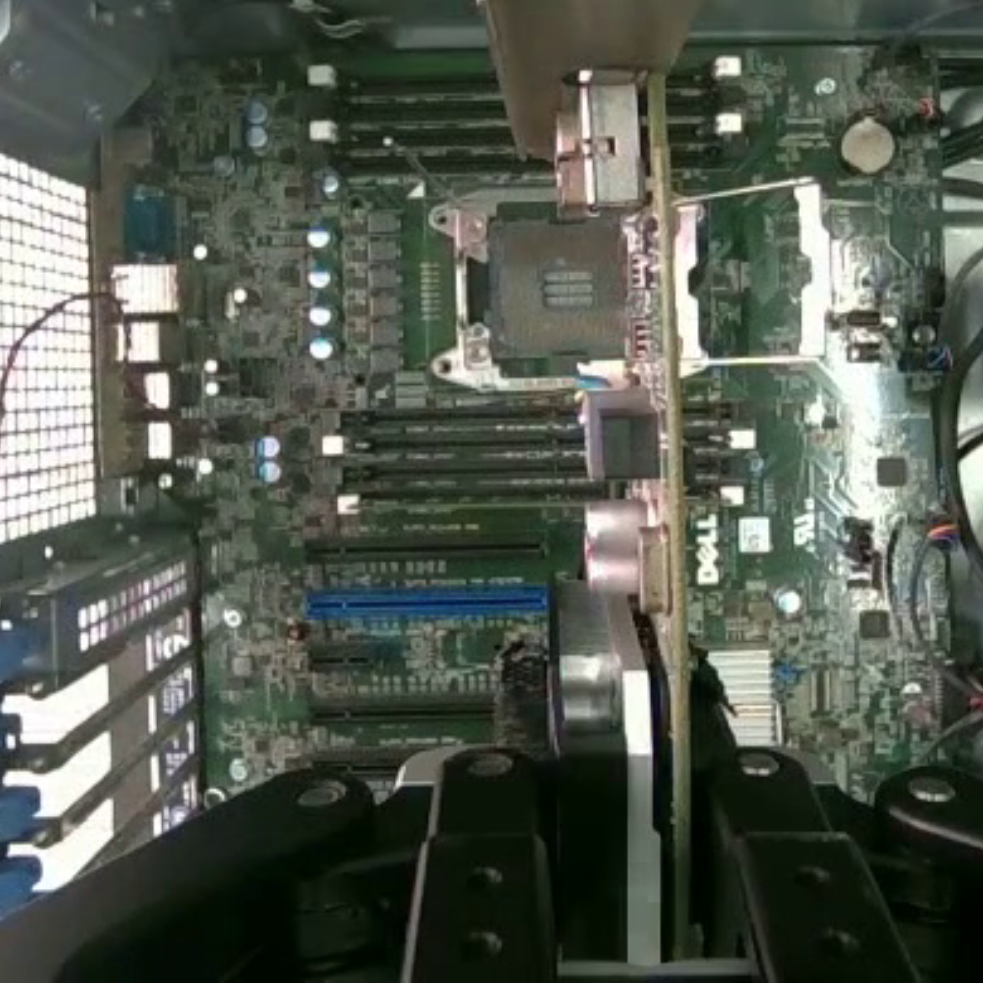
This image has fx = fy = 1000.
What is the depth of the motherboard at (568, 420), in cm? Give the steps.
Actual size ~ 28.1 cm
Opposite edges: (170, 420), (928, 420)
Size in the image = 928 - 170 = 758 px
Depth = focal length * actual size / size in the image = 1000 * 28.1 / 758 = 37.1 cm
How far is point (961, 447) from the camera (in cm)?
37.5
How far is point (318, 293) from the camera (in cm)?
36.9
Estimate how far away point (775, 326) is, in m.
0.370
